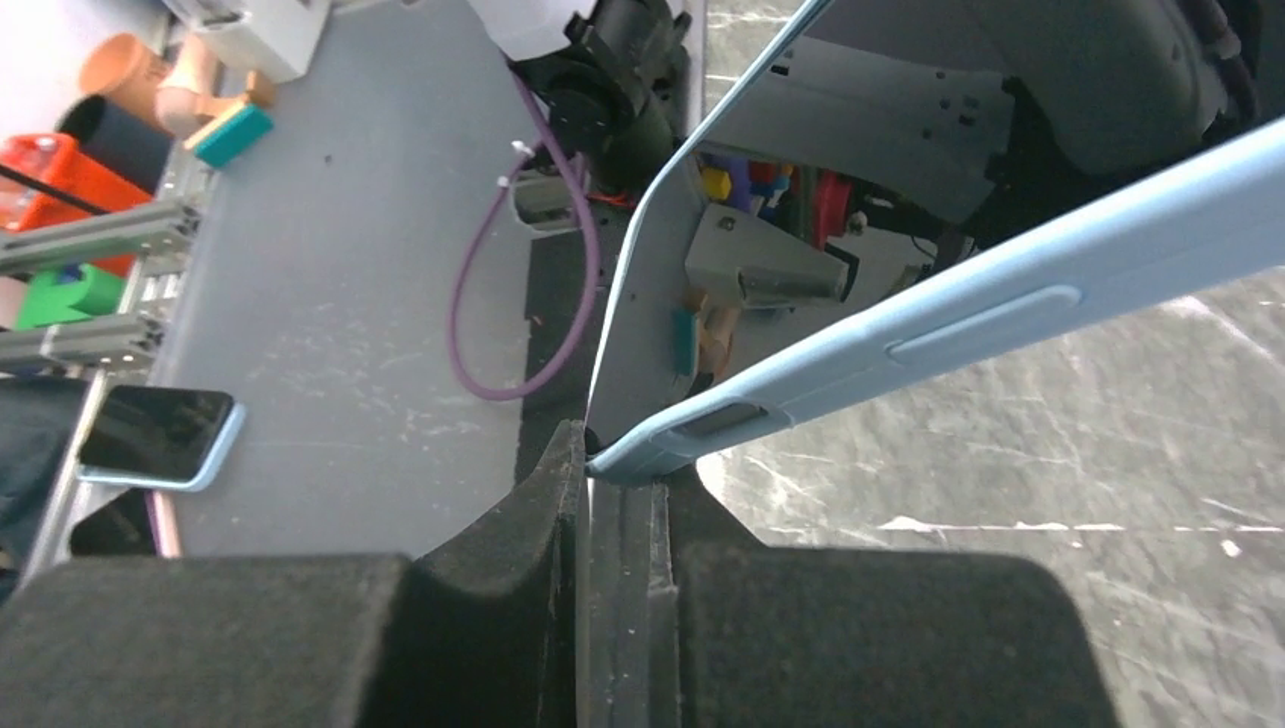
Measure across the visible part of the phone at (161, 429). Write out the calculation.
Actual span ~ 8.4 cm
Endpoints: (157, 487), (164, 388)
Span in pixels = sqrt((164 - 157)**2 + (487 - 388)**2) = 99 px
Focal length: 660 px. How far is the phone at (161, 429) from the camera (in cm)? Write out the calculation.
Depth = focal length * actual span / span in pixels = 660 * 8.4 / 99 = 56.0 cm
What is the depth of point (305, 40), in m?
0.66
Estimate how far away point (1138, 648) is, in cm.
29.5
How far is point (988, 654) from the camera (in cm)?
3.1
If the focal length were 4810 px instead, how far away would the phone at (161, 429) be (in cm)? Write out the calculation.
Depth = focal length * actual span / span in pixels = 4810 * 8.4 / 99 = 408.1 cm
